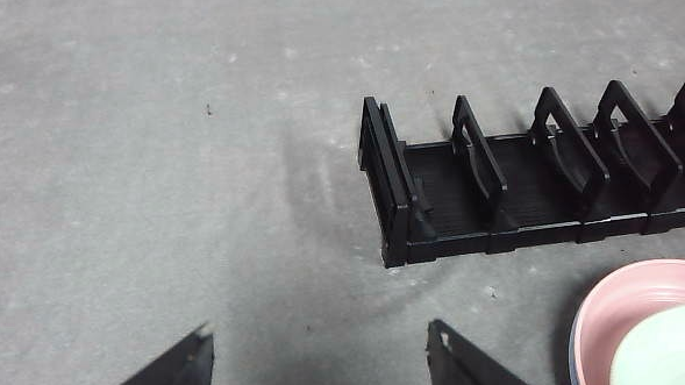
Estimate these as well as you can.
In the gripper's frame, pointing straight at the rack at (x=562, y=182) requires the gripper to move down.
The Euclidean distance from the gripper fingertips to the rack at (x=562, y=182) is 38.9 cm.
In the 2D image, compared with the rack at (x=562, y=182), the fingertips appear lower.
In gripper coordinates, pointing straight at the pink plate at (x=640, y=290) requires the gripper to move down.
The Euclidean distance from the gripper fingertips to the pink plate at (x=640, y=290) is 35.6 cm.
